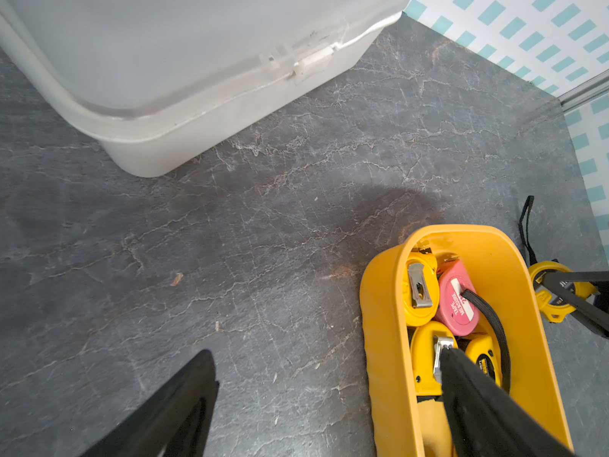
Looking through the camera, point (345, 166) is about 10 inches away.
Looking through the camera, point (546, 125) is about 18 inches away.
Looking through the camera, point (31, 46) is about 4 inches away.
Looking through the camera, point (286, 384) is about 7 inches away.
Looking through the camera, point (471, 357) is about 9 inches away.
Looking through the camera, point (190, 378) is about 3 inches away.
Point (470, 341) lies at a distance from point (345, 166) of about 8 inches.
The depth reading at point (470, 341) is 9 inches.
